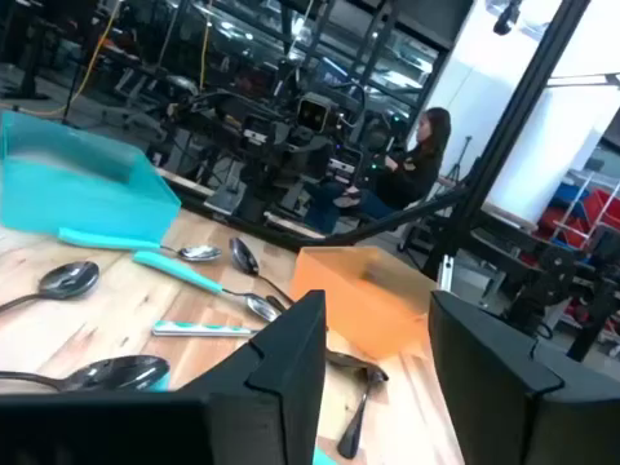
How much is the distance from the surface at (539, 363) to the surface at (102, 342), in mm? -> approximately 369mm
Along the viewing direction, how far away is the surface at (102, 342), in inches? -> approximately 14.2in
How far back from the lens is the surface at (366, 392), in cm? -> approximately 44.0cm
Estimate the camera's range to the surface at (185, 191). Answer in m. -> approximately 0.780m
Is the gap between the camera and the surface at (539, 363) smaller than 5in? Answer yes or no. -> yes
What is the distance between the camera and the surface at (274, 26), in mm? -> approximately 4191mm
